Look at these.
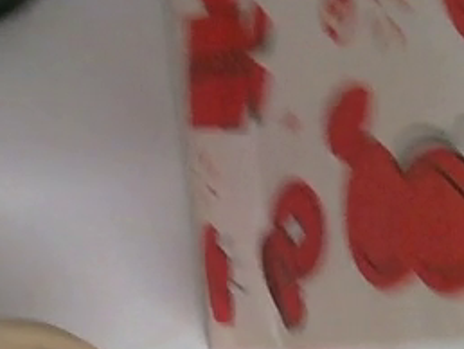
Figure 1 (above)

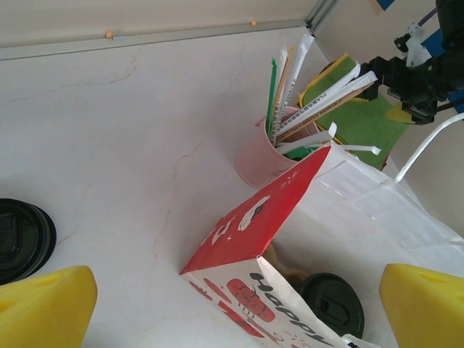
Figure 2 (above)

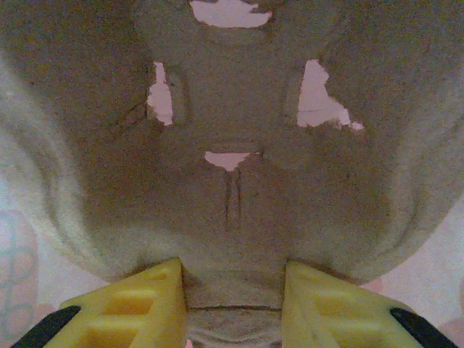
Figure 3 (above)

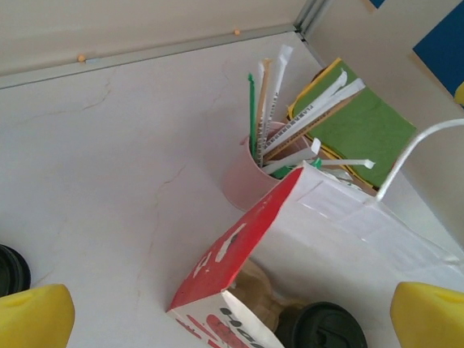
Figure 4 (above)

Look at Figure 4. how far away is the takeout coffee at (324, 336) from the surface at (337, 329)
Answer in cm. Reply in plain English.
The surface at (337, 329) and the takeout coffee at (324, 336) are 1.8 centimetres apart.
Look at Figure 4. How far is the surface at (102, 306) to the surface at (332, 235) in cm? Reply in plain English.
The direct distance between the surface at (102, 306) and the surface at (332, 235) works out to 28.0 centimetres.
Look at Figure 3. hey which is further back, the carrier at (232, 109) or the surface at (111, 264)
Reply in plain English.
Of the pair the carrier at (232, 109) and the surface at (111, 264), the one farther out is the carrier at (232, 109).
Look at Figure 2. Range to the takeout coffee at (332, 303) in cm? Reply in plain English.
The z-distance from the camera to the takeout coffee at (332, 303) is 31.5 centimetres.
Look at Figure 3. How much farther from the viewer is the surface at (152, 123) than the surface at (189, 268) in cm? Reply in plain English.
The surface at (152, 123) is farther from the camera than the surface at (189, 268) by 2.2 centimetres.
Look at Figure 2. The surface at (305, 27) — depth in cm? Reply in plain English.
From the lens, the surface at (305, 27) is about 73.1 centimetres away.
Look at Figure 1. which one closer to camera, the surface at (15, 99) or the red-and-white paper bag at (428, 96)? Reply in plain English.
Looking at the surface at (15, 99) and the red-and-white paper bag at (428, 96), the camera sits closer to the red-and-white paper bag at (428, 96).
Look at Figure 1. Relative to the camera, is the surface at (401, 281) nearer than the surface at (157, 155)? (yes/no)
yes
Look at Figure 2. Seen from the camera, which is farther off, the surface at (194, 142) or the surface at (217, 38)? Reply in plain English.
In terms of distance to the camera, between the surface at (194, 142) and the surface at (217, 38) the larger belongs to the surface at (217, 38).
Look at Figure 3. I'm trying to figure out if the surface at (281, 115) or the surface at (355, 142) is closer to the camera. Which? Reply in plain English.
Of the surface at (281, 115) and the surface at (355, 142), the lower depth value goes to the surface at (355, 142).
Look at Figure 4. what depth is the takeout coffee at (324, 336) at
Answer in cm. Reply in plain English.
Measured from the camera, the takeout coffee at (324, 336) is 31.8 centimetres away.
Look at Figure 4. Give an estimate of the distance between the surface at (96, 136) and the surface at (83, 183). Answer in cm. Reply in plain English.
The distance from the surface at (96, 136) to the surface at (83, 183) is 7.7 centimetres.
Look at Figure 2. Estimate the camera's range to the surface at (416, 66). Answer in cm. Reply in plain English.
The range from the camera to the surface at (416, 66) is 42.0 centimetres.
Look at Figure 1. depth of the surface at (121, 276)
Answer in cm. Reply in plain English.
The range from the camera to the surface at (121, 276) is 28.5 centimetres.
